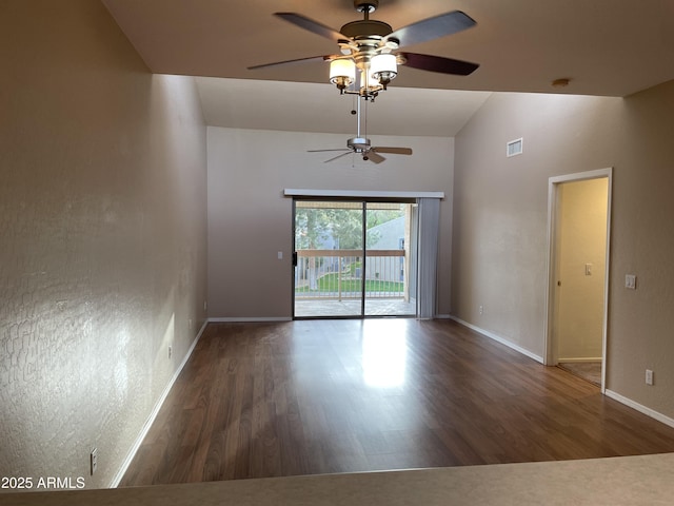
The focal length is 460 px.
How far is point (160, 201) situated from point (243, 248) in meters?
3.48

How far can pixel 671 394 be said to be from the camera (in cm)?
345

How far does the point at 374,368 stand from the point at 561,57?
10.7 ft

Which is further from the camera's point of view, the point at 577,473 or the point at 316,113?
the point at 316,113

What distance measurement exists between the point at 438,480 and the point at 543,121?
16.5 ft

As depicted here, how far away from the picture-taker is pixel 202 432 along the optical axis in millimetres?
3229

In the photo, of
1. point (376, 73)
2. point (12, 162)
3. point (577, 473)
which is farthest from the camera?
point (376, 73)

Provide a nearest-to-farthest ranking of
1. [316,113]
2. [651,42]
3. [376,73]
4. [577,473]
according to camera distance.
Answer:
1. [577,473]
2. [376,73]
3. [651,42]
4. [316,113]

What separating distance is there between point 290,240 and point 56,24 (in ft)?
18.2

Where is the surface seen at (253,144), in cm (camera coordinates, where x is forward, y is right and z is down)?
(712, -129, -167)

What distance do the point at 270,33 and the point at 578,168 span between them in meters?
3.37

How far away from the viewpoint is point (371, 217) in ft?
24.8

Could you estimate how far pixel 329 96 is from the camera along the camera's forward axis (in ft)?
20.9

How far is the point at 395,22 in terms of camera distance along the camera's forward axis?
8.41ft

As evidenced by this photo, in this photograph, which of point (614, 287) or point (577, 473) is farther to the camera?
point (614, 287)

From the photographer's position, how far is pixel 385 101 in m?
6.49

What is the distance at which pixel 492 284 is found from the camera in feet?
20.6

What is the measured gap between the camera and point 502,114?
5988mm

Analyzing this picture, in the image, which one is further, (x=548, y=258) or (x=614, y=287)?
(x=548, y=258)

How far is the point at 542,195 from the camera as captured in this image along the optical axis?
511 centimetres

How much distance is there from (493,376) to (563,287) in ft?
4.41

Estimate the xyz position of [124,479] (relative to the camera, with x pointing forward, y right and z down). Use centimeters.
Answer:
(262, -120, 128)

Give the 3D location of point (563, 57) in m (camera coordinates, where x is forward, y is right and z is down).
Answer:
(2.96, 1.45, -1.25)
